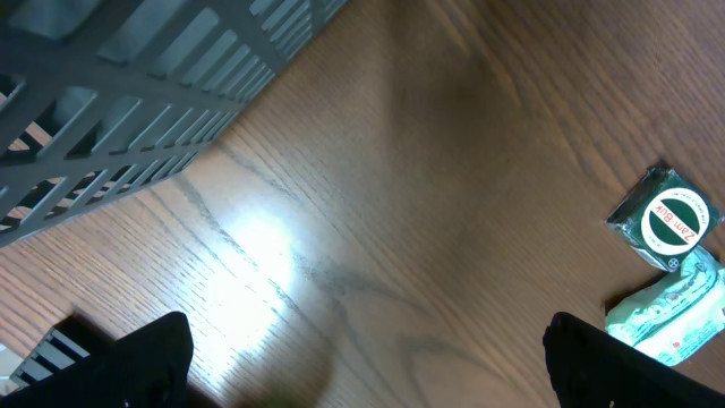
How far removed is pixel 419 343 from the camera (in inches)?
13.09

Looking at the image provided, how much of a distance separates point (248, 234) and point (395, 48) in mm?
194

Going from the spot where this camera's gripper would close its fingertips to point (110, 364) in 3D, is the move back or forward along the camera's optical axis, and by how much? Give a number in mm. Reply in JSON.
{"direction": "back", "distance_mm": 28}

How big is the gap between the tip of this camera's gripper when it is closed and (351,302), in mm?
234

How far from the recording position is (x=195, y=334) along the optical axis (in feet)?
1.06

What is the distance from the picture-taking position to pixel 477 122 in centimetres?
30.4

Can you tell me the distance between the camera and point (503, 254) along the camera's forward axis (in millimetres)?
323

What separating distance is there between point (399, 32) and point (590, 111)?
0.568ft

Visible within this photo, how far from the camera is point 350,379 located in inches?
13.19

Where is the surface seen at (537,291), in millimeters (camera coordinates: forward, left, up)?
(330, -155, -78)

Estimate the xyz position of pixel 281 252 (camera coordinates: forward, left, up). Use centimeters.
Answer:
(31.3, 7.2, -4.0)

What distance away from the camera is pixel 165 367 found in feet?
0.28

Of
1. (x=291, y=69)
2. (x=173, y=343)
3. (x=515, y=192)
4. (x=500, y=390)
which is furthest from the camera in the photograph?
(x=500, y=390)

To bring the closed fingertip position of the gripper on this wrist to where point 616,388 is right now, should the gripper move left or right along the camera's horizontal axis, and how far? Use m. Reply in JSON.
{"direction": "right", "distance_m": 0.049}

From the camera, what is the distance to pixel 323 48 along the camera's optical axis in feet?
0.95

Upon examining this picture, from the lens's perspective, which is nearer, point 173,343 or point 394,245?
point 173,343

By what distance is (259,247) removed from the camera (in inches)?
12.28

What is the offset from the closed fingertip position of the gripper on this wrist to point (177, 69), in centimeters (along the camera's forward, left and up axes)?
(3.7, 6.7, 8.3)

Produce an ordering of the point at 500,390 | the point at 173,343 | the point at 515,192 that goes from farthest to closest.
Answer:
1. the point at 500,390
2. the point at 515,192
3. the point at 173,343

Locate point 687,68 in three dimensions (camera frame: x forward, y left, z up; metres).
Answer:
(0.304, -0.269, 0.114)

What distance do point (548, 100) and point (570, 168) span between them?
0.199ft

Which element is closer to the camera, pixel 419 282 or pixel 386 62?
pixel 386 62

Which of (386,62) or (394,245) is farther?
(394,245)

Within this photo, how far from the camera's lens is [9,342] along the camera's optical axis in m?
0.32

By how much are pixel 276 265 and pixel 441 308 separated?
0.15 metres

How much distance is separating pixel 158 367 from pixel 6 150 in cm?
7.1

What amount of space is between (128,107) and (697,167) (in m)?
0.42
